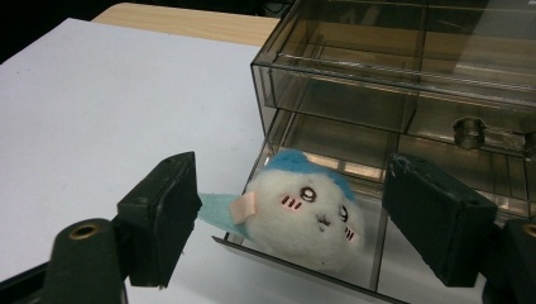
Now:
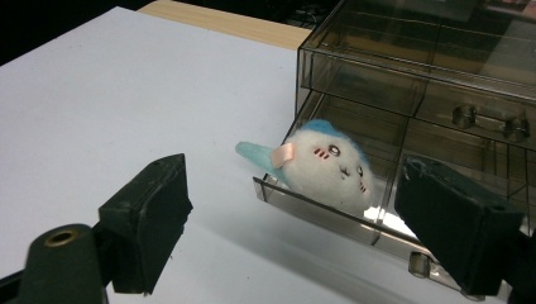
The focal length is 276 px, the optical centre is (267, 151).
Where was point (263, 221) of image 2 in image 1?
[242, 266]
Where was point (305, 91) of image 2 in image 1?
[271, 110]
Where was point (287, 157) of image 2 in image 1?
[249, 212]
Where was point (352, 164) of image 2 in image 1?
[332, 208]
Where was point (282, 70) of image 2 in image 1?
hidden
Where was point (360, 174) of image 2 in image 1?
[345, 216]
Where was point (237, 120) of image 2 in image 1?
[205, 141]
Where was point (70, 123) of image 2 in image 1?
[18, 166]
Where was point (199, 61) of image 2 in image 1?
[160, 73]
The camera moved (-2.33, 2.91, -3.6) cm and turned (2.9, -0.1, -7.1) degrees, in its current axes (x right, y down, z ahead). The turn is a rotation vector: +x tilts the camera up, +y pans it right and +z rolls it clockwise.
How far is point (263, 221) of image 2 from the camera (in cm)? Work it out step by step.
Same point in image 1: (242, 266)
Lens distortion: small
Corrected for the turn = (242, 266) rotated by (-2.9, 0.1, 7.1) degrees = (227, 279)
Disparity in y = 279 - 221 = 58 px
Pixels from centre = 279 - 151 = 128 px
Depth = (focal length * move down - pixels from centre * move ahead) / disparity = (276 * 2.91 - 128 * (-3.6)) / 58 = (803.16 - (-460.8)) / 58 = 1263.96 / 58 = 21.8 cm
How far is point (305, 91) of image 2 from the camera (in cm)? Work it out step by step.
Same point in image 1: (271, 110)
Lens distortion: small
Corrected for the turn = (271, 110) rotated by (-2.9, 0.1, 7.1) degrees = (276, 125)
Disparity in y = 125 - 91 = 34 px
Pixels from centre = 125 - 151 = -26 px
Depth = (focal length * move down - pixels from centre * move ahead) / disparity = (276 * 2.91 - (-26) * (-3.6)) / 34 = (803.16 - 93.6) / 34 = 709.56 / 34 = 20.9 cm
